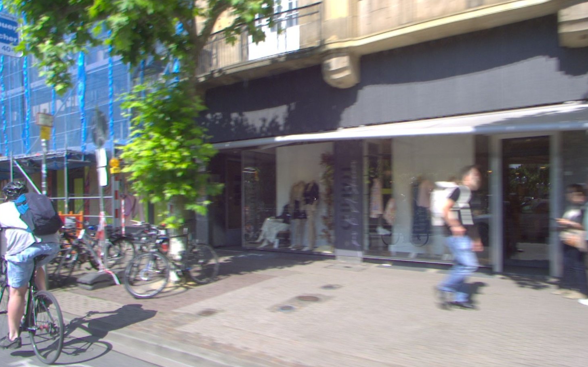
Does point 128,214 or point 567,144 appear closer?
point 567,144

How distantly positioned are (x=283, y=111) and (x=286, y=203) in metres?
2.28

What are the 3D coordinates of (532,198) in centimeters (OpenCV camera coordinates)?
(776, 45, 1243)

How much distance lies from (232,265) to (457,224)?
202 inches

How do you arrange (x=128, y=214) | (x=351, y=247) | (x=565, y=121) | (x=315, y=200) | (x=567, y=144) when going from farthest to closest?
(x=128, y=214)
(x=315, y=200)
(x=351, y=247)
(x=567, y=144)
(x=565, y=121)

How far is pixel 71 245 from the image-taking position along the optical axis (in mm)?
4057

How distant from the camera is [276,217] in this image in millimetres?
10006

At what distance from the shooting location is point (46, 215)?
3799mm

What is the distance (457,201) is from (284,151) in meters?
6.29

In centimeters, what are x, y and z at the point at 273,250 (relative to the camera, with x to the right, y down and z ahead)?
(-48, 155, 949)

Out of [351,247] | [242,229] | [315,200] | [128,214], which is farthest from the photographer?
[128,214]

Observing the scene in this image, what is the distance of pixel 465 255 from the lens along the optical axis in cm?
470

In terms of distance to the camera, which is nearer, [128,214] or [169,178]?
[169,178]

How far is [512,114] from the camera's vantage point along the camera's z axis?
6.33 m

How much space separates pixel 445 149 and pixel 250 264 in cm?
477

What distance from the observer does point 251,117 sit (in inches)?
393

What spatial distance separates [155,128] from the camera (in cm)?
654

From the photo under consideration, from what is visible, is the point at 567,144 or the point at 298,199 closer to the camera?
the point at 567,144

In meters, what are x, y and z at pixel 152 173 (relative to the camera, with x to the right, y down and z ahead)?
(-2.22, -0.15, 6.40)

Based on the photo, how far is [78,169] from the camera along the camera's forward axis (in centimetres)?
1375

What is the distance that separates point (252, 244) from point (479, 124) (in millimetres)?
7917

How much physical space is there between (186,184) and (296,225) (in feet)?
13.4

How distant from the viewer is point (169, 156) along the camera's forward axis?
254 inches
